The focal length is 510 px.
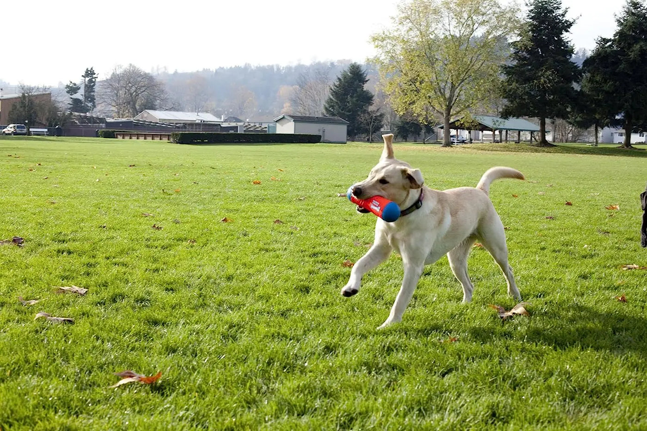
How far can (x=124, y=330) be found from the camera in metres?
4.11

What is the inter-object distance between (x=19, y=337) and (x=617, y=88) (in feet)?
198

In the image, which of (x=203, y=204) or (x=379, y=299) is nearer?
(x=379, y=299)

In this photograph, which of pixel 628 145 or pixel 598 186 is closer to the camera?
pixel 598 186

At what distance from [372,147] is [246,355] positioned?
58.8 meters

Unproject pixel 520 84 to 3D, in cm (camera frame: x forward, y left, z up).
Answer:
(5478, -2110, 1408)

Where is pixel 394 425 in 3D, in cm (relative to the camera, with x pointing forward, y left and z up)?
(289, -40, -119)

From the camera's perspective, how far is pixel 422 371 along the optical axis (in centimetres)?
357

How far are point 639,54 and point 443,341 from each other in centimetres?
5950

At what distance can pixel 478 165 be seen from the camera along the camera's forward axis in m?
29.1

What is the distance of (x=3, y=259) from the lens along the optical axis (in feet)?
19.1

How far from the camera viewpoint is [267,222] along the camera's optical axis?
29.0 feet

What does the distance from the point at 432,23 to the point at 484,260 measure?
55.8 metres

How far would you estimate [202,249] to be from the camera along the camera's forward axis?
6781mm

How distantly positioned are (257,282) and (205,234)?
2.44 m

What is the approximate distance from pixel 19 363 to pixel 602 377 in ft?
13.0

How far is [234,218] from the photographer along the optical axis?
9.03 metres

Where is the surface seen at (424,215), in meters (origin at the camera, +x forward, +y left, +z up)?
(4.59, -0.91, 0.00)

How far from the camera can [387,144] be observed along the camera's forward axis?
5156mm

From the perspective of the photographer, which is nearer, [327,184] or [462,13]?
[327,184]

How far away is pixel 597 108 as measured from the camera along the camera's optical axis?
5403 cm

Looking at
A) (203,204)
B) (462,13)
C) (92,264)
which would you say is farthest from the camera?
(462,13)

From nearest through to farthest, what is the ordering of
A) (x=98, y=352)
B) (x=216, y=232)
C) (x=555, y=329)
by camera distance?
(x=98, y=352), (x=555, y=329), (x=216, y=232)
